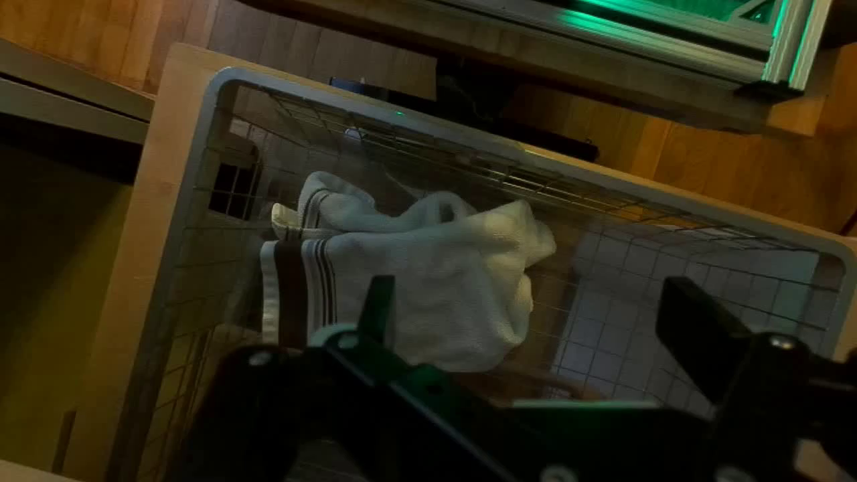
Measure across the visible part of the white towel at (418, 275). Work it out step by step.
Actual size ≈ 28.9 cm
Endpoints: (260, 253), (530, 292)
Size in pixels = sqrt((530 - 260)^2 + (292 - 253)^2) = 273 px
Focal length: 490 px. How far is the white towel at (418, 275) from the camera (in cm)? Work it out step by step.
Depth = focal length * actual size / size in pixels = 490 * 28.9 / 273 = 51.9 cm
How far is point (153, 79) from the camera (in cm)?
123.5
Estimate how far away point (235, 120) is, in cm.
43.8
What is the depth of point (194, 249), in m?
0.419
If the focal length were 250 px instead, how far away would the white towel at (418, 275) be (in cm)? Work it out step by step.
Depth = focal length * actual size / size in pixels = 250 * 28.9 / 273 = 26.5 cm
